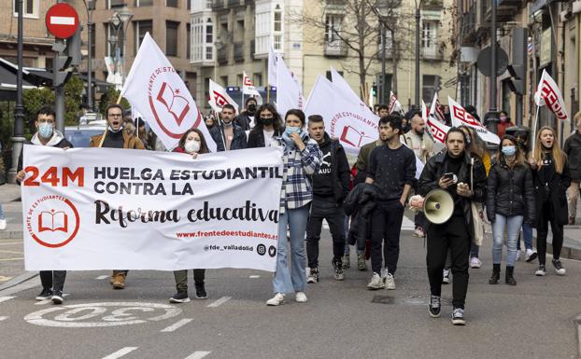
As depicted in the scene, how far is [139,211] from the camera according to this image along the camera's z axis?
449 inches

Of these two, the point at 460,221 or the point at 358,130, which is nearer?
the point at 460,221

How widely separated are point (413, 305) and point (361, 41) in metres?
40.2

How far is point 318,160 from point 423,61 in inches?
2391

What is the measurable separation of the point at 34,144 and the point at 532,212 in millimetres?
5407

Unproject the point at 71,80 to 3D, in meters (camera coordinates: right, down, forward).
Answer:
(-6.36, -2.88, 34.81)

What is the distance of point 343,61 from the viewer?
70.3 metres

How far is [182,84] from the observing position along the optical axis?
1333 cm

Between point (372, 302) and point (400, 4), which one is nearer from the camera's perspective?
point (372, 302)

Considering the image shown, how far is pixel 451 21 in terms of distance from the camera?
6575 cm

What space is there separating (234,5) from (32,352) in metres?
67.6

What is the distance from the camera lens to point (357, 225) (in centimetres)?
1337

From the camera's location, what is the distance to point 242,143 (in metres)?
16.2

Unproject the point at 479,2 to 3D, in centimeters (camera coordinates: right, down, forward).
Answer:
(727, -682, 4606)

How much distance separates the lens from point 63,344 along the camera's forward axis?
29.0 feet

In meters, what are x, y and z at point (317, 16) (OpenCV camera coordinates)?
(1.52, -9.32, 68.38)

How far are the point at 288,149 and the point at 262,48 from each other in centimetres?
5977

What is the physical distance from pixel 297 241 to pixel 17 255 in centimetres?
552

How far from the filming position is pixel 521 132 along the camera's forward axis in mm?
15055

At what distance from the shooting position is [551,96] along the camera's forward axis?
19.4m

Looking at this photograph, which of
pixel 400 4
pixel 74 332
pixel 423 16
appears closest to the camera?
pixel 74 332

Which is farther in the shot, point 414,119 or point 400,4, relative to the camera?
point 400,4

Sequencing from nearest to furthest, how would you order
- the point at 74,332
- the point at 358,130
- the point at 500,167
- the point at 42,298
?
the point at 74,332, the point at 42,298, the point at 500,167, the point at 358,130
